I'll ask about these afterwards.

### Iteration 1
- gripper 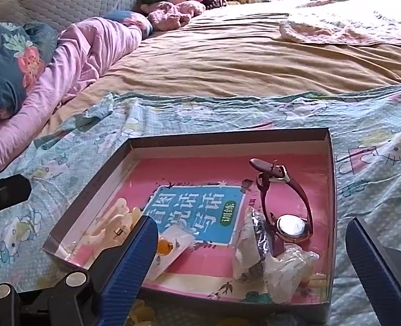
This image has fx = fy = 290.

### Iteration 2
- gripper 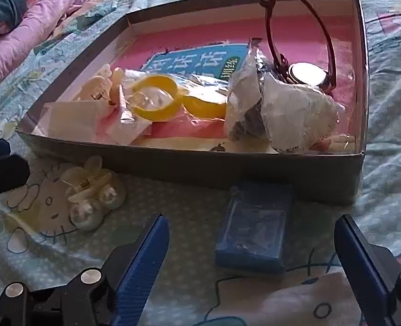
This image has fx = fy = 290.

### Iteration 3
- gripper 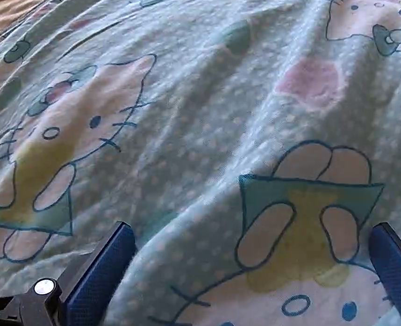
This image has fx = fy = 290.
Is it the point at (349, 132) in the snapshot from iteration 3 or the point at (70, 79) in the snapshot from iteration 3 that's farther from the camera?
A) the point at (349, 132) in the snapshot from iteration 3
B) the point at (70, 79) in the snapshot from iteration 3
B

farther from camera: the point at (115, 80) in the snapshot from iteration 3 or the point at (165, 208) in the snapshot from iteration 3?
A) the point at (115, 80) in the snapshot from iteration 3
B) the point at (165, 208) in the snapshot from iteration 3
A

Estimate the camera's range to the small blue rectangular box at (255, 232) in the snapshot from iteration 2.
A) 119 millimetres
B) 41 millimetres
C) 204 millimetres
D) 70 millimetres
A

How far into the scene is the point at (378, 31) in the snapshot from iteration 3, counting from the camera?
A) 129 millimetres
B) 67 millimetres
A

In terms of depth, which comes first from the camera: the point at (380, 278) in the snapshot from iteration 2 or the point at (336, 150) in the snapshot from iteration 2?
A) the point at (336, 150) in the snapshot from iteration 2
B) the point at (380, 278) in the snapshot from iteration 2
B

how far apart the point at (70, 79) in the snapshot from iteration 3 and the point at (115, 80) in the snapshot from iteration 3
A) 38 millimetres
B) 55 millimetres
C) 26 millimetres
A

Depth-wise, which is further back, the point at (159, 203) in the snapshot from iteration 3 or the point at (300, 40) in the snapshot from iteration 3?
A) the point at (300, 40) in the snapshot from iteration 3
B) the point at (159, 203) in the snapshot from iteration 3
A

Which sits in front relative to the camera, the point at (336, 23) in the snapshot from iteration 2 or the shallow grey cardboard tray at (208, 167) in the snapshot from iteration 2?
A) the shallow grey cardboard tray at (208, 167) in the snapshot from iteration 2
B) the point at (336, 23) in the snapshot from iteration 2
A

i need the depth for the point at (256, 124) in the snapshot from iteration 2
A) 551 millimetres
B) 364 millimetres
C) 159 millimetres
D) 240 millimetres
C

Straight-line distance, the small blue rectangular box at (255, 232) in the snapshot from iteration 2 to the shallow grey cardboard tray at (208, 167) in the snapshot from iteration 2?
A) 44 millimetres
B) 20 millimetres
A

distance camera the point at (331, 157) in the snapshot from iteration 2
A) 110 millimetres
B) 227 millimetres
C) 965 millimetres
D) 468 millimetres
A

